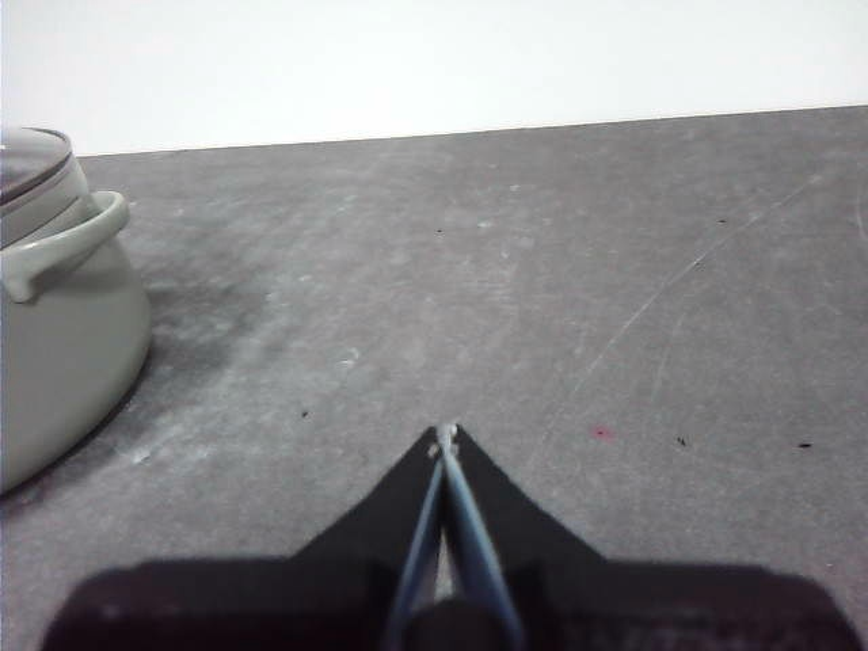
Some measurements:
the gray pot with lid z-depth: 12 in.
